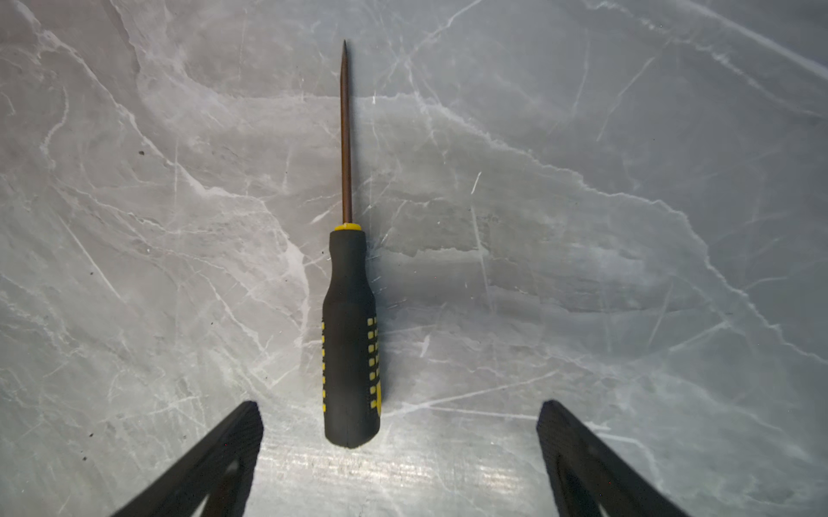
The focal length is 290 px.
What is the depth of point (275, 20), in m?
0.170
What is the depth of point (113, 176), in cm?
17.6
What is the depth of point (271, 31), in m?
0.170
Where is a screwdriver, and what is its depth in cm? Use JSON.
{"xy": [352, 395], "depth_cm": 12.8}
